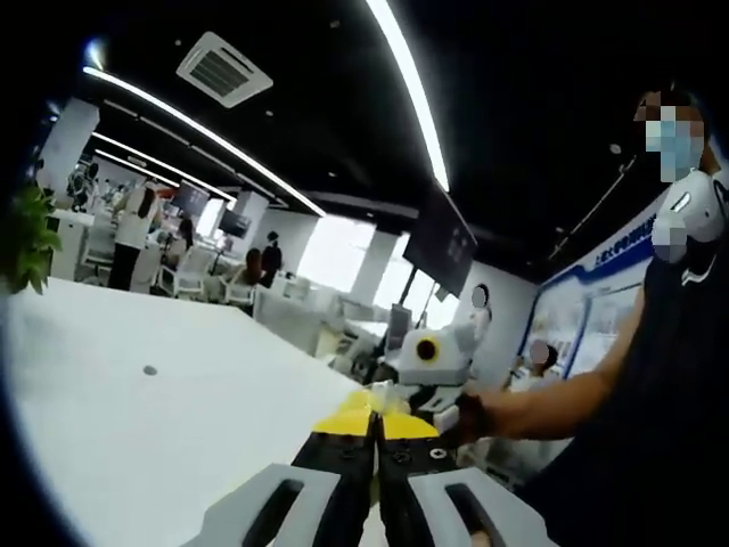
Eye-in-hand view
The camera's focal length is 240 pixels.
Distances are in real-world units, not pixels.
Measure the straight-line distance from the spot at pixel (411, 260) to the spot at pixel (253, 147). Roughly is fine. about 3966 millimetres
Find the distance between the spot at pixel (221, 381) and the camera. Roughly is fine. about 496 millimetres
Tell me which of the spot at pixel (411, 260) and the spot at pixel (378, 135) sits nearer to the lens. the spot at pixel (411, 260)
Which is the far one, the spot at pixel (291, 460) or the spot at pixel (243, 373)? the spot at pixel (243, 373)
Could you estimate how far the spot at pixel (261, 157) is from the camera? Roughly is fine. about 3460 millimetres
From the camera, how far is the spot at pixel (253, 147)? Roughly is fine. about 3120 millimetres
